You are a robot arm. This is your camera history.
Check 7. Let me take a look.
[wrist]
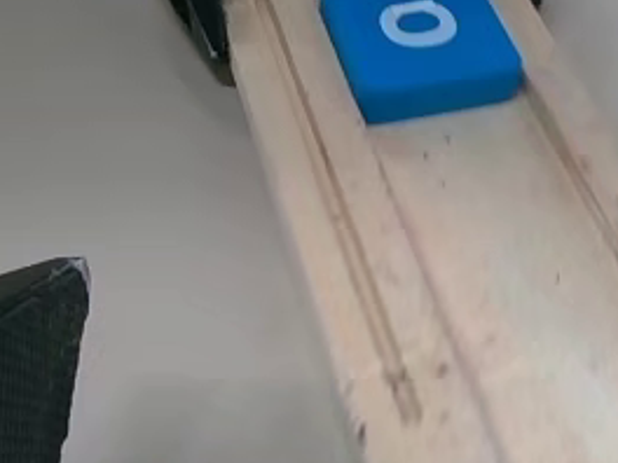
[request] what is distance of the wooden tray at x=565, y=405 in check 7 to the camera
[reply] 13.2 centimetres.
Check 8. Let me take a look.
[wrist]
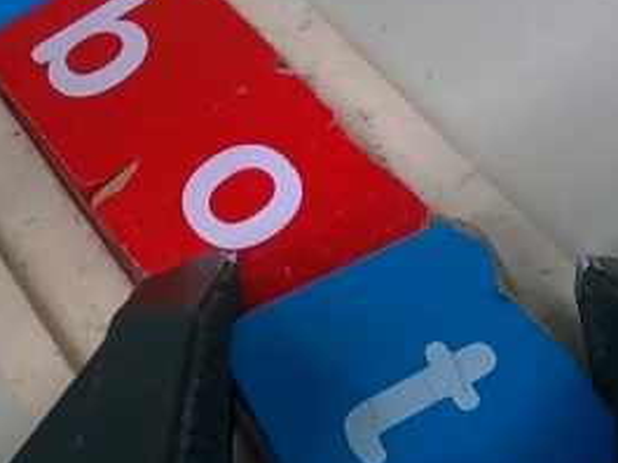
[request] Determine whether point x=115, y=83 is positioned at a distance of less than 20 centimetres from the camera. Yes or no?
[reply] Yes.
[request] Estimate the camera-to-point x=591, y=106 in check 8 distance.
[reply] 12.2 centimetres.
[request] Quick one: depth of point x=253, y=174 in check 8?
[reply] 11.2 centimetres.
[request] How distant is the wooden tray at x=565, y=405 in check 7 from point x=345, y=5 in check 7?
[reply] 8.4 centimetres.
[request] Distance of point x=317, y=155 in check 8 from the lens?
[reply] 11.2 centimetres.
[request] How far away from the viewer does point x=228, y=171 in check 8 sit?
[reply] 11.2 centimetres.
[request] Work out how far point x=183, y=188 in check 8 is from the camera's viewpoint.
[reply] 11.2 centimetres.
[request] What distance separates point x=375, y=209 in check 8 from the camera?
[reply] 10.7 centimetres.
